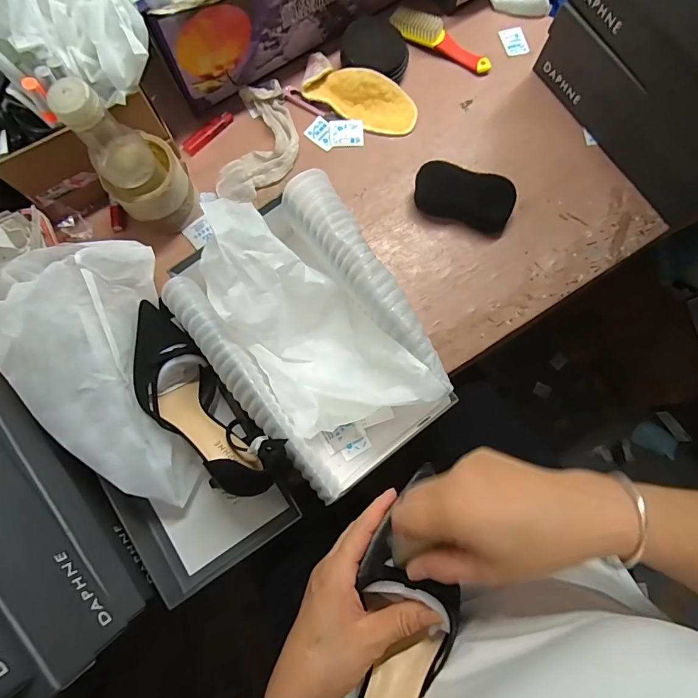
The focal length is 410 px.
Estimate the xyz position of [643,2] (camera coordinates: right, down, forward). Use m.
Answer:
(0.310, -0.365, 0.435)

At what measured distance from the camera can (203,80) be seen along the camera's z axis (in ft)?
1.762

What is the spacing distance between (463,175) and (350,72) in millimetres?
212

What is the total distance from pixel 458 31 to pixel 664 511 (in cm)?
67.1

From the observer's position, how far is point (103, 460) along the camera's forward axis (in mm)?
418

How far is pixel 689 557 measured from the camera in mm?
263

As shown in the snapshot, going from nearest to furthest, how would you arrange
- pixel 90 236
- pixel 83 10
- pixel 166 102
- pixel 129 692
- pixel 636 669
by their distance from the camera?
pixel 636 669
pixel 83 10
pixel 90 236
pixel 166 102
pixel 129 692

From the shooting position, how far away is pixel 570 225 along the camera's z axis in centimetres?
55.2

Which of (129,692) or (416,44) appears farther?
(129,692)

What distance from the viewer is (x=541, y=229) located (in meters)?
0.553

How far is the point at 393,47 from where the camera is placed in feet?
1.878

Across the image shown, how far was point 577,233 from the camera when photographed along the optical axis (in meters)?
0.547

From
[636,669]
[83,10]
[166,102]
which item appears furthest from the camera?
[166,102]

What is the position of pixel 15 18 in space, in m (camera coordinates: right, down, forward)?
(-0.322, -0.319, 0.399)

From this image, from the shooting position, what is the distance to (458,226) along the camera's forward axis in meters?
0.552

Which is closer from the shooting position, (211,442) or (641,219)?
(211,442)

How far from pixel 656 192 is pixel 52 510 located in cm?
77.8

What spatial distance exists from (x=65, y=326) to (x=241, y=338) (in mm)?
174

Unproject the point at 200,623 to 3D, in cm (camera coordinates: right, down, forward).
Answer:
(-44.7, 82.4, 124.2)

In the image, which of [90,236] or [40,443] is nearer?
[40,443]

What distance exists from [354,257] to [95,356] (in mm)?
290

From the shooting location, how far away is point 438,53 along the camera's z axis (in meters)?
0.590

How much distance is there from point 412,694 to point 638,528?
0.193m
